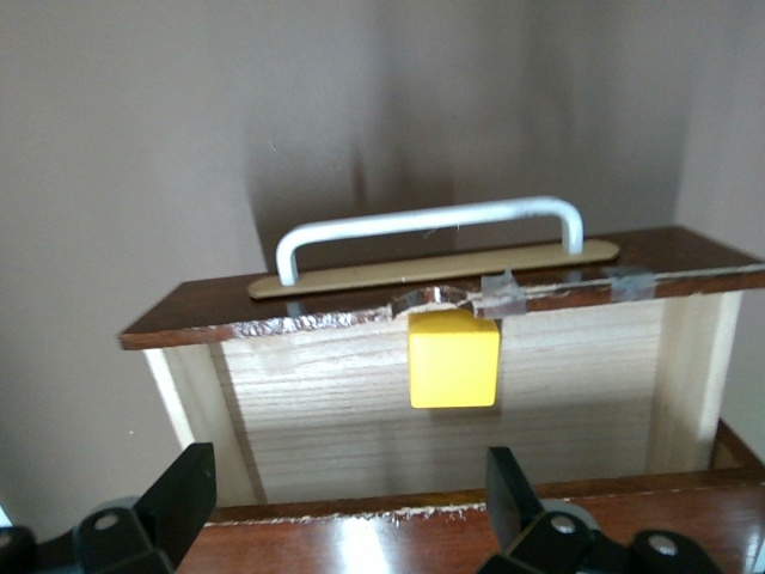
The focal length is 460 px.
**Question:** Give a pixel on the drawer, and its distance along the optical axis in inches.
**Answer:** (347, 413), 13.0 inches

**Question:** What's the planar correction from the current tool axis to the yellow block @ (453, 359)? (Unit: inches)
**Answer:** Right: 2.0 inches, up: 0.4 inches.

